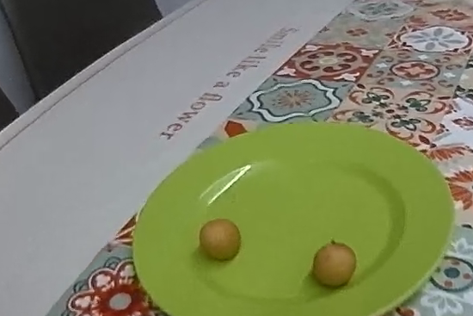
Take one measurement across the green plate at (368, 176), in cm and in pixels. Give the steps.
Actual size ≈ 21.5 cm
Opposite edges: (133, 253), (455, 213)
Size in the image = √((455 − 133)² + (253 − 213)²) = 324 px
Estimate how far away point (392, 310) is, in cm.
31.1
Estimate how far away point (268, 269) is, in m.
0.341
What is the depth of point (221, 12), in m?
0.760
